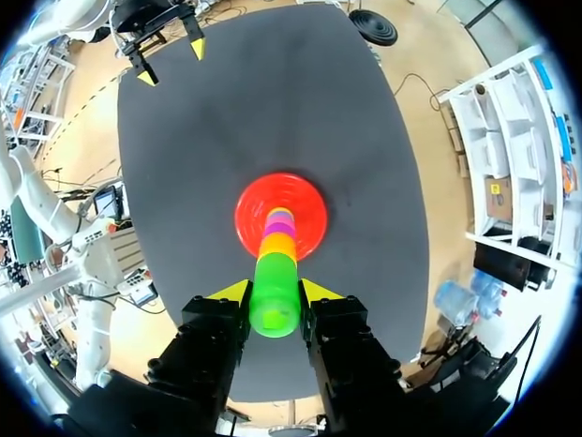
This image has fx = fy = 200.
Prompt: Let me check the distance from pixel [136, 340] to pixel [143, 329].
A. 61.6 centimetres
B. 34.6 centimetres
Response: B

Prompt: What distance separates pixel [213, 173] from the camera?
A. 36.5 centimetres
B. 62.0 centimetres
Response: A

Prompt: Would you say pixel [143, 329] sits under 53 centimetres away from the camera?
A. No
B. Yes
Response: A

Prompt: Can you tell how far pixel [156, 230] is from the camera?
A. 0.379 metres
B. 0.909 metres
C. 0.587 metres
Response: A

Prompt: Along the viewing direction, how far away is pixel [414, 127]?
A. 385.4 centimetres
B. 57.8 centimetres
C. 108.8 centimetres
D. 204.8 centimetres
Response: C

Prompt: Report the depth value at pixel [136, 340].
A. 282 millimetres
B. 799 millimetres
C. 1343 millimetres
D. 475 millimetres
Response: C

